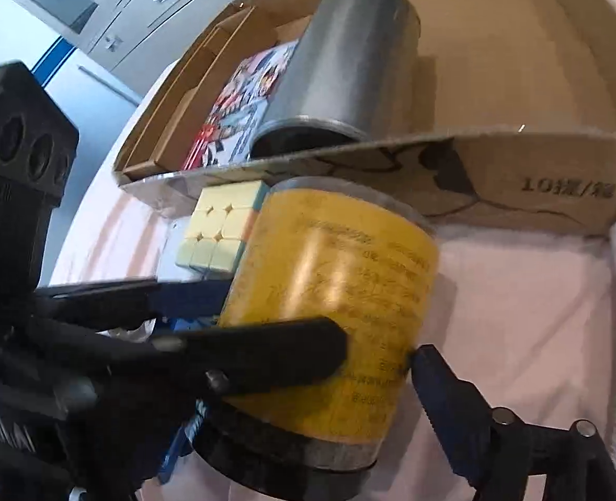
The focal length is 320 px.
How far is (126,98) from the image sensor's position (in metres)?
1.385

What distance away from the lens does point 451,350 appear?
0.459ft

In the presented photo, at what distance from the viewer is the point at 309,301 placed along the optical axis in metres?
0.101

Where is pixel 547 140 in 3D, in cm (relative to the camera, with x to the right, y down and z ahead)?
(9.0, -4.2, 9.2)

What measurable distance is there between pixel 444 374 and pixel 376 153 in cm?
9.4

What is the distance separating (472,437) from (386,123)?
14.9cm

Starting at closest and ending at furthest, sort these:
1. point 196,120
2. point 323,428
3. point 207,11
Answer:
1. point 323,428
2. point 196,120
3. point 207,11

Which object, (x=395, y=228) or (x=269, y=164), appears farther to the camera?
(x=269, y=164)

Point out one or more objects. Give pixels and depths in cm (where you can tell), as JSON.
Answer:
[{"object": "bench", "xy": [513, 297]}, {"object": "box", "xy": [566, 171], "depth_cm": 9.9}]

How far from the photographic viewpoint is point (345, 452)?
0.302 ft

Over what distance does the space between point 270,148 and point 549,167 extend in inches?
5.77

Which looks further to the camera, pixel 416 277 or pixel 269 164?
pixel 269 164

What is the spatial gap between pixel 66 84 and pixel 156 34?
0.714m

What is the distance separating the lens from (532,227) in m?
0.138

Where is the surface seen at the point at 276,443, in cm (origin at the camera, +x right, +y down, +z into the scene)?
(-1.0, 6.0, 8.8)

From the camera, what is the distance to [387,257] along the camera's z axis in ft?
0.344

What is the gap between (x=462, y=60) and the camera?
213 millimetres

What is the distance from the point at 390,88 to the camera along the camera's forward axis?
0.537ft
